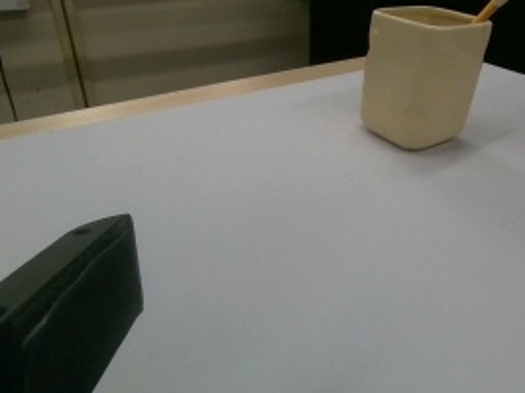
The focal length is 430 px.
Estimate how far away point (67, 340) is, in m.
0.063
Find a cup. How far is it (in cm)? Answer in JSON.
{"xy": [423, 63], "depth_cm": 34.5}
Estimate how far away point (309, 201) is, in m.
0.316
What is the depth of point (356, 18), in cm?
143.1
